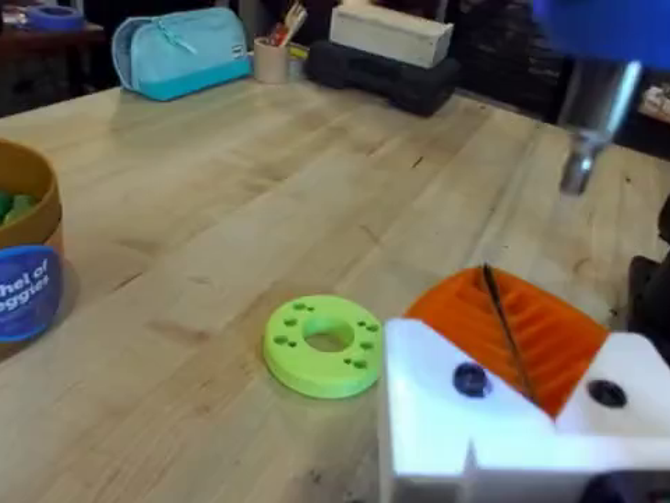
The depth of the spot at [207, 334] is 15.0 inches.
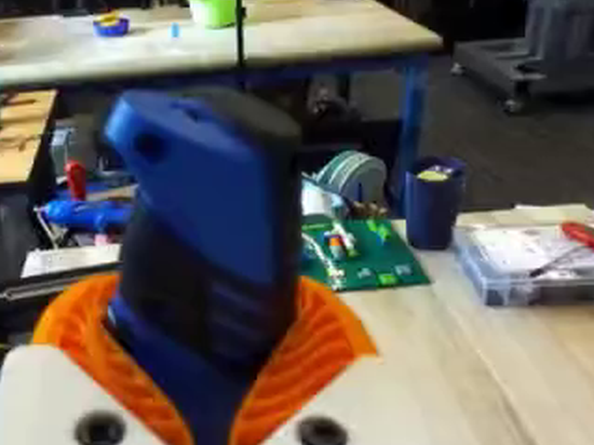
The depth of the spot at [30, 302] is 10.5 inches.
